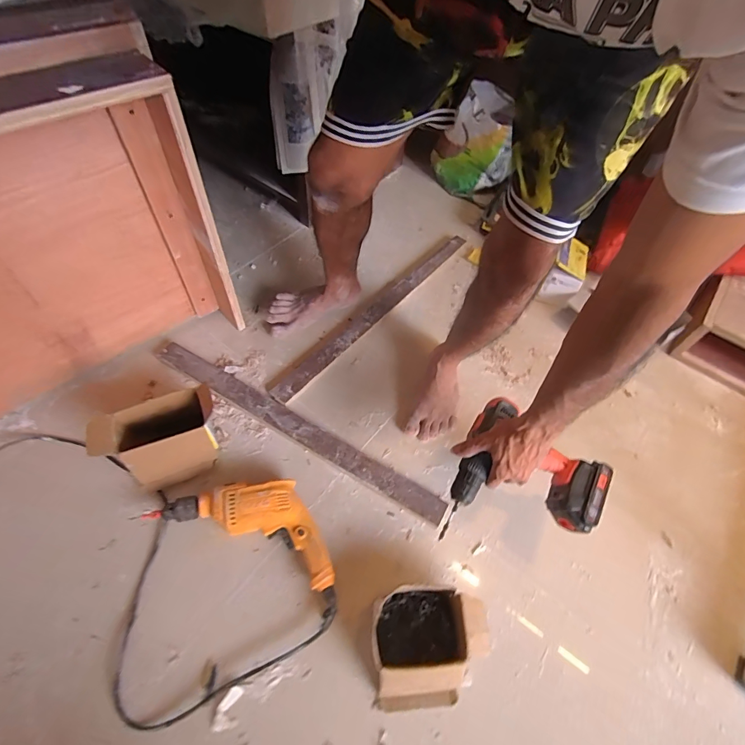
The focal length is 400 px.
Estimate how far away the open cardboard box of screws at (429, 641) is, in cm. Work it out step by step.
Opposite edges: (429, 586), (429, 707)
Actual size ≈ 18.7 cm
Size in the image = 707 − 586 = 121 px
Distance = focal length × actual size ÷ size in the image = 400 × 18.7 ÷ 121 = 61.8 cm
